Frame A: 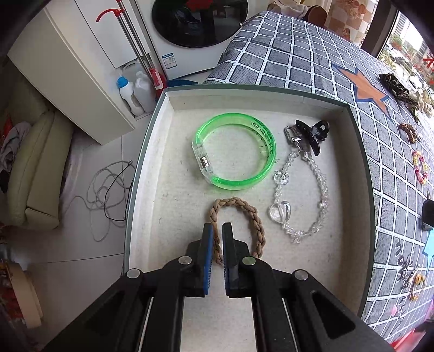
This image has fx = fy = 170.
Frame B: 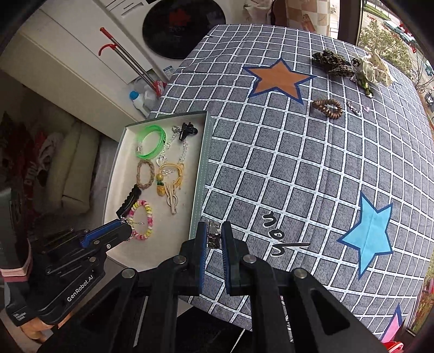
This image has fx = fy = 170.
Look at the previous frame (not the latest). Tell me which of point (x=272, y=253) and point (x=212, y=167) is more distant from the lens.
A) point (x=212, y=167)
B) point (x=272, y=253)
A) point (x=212, y=167)
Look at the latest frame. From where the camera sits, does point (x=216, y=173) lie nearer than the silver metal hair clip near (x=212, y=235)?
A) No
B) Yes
A) No
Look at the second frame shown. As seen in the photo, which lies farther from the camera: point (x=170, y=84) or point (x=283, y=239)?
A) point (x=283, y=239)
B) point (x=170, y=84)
B) point (x=170, y=84)
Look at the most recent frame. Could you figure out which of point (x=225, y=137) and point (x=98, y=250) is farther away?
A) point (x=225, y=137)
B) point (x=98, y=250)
A) point (x=225, y=137)
